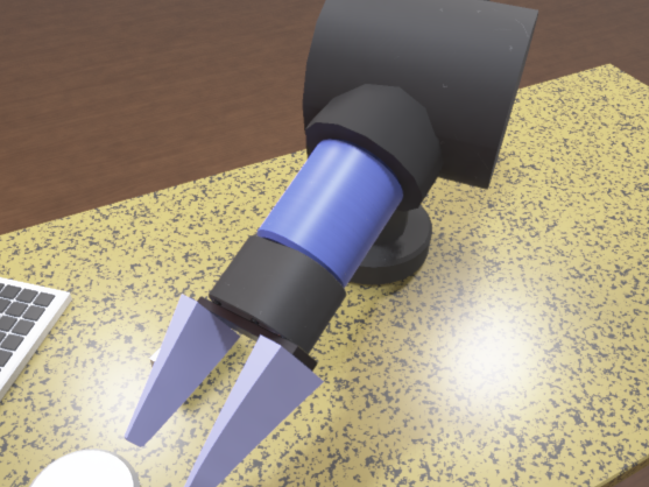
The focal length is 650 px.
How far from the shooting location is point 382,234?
27.32 inches

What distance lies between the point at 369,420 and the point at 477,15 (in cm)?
36.2

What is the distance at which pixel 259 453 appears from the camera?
0.554 m

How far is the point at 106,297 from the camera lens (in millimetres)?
678

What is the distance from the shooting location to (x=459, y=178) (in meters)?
0.401

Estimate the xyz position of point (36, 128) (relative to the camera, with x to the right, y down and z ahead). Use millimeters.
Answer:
(-966, -384, 2196)

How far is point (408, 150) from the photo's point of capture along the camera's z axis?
1.187 feet

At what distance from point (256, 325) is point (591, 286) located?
49.6 centimetres

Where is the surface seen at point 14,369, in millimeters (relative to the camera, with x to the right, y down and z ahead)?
(-285, 116, 593)

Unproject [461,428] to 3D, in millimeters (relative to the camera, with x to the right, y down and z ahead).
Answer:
(124, 166, 580)

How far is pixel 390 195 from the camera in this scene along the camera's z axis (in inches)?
14.68

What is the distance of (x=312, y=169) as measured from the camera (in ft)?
1.214

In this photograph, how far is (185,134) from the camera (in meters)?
2.204

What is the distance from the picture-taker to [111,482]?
41.6cm
